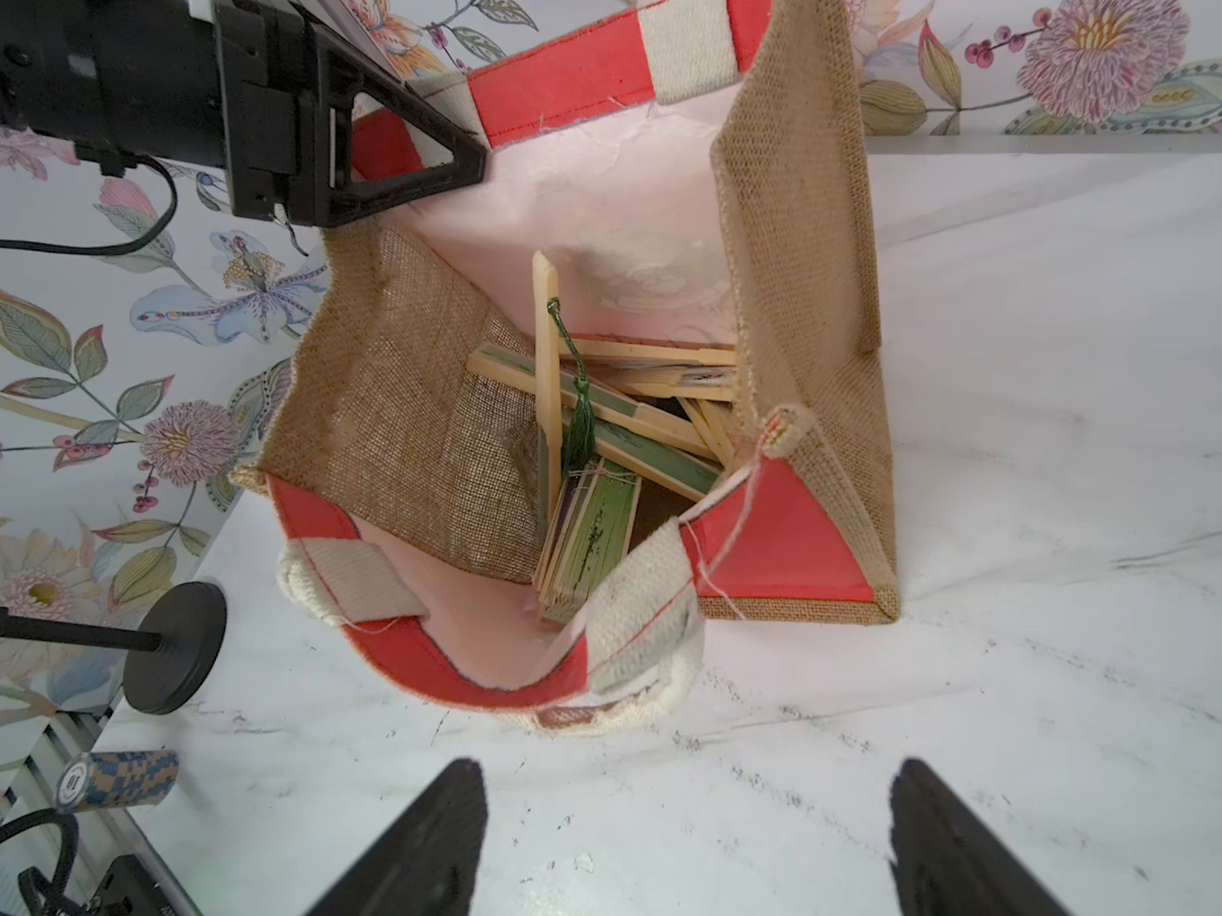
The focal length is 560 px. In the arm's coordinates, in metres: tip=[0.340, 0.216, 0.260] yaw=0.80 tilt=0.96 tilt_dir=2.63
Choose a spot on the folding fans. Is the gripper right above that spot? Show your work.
Folding fans: at (594, 413)
Spot straight below the gripper: (843, 779)
Gap right in the image: about -0.117 m
Gap up in the image: about 0.187 m
Image right, in the arm's axes = (cos(yaw), sin(yaw)) = (cos(0.80), sin(0.80)) = (0.697, 0.717)
Image up, in the arm's axes = (-sin(yaw), cos(yaw)) = (-0.717, 0.697)
Move = gap right * image right + gap up * image up = -0.117 * (0.697, 0.717) + 0.187 * (-0.717, 0.697) = (-0.216, 0.046) m
Goal = tip + move = (0.340, 0.216) + (-0.216, 0.046) = (0.124, 0.262) m
Length of the move = sqrt((-0.216)^2 + 0.046^2) = 0.221 m
Lined up (within 0.02 m)? 0.221 >= 0.02, so no
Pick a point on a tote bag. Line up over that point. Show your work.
Tote bag: at (812, 258)
Spot straight below the gripper: (843, 779)
Gap right in the image: about 0.026 m (measured in the arm's xy plane; from this camera angle, the point appears left of the landing spot)
Gap up in the image: about 0.179 m
Image right, in the arm's axes = (cos(yaw), sin(yaw)) = (cos(0.80), sin(0.80)) = (0.697, 0.717)
Image up, in the arm's axes = (-sin(yaw), cos(yaw)) = (-0.717, 0.697)
Move = gap right * image right + gap up * image up = 0.026 * (0.697, 0.717) + 0.179 * (-0.717, 0.697) = (-0.110, 0.143) m
Goal = tip + move = (0.340, 0.216) + (-0.110, 0.143) = (0.230, 0.359) m
Length of the move = sqrt((-0.110)^2 + 0.143^2) = 0.180 m
Lined up before moving (within 0.02 m)? 0.180 >= 0.02, so no
